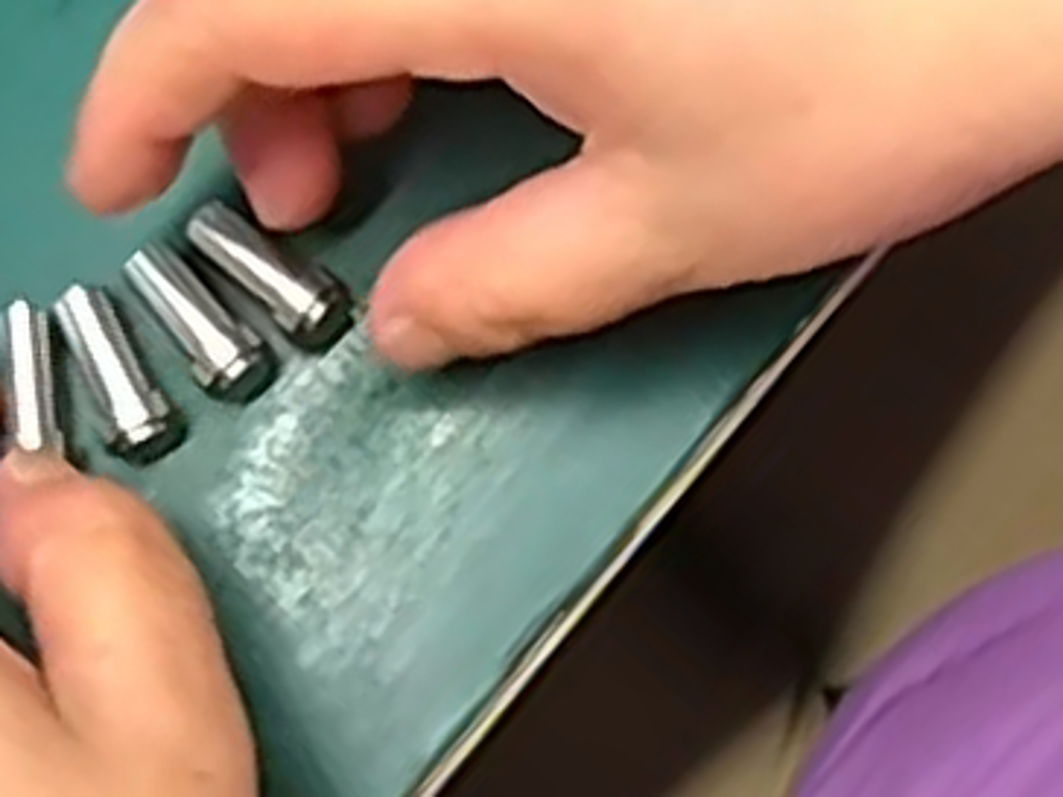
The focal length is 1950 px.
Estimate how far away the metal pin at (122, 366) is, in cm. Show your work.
Edge pixels: (64, 291), (162, 457)
Real size: about 2.8 cm
Size in pixels = sqrt((162 - 64)^2 + (457 - 291)^2) = 193 px
Depth = focal length * real size / size in pixels = 1950 * 2.8 / 193 = 28.3 cm
